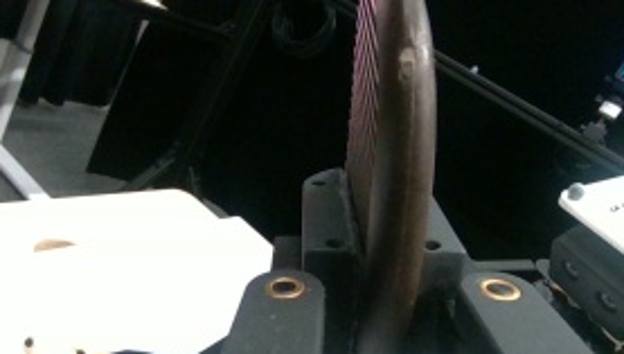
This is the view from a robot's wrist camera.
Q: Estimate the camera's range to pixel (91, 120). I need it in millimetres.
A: 2264 mm.
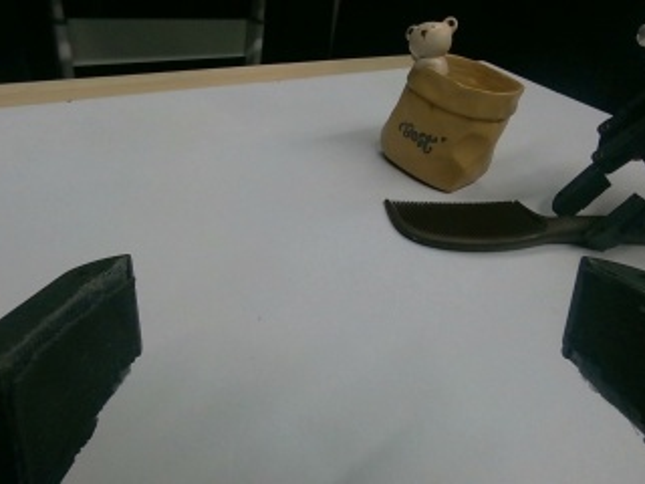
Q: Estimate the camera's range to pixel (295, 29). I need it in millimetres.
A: 1993 mm.
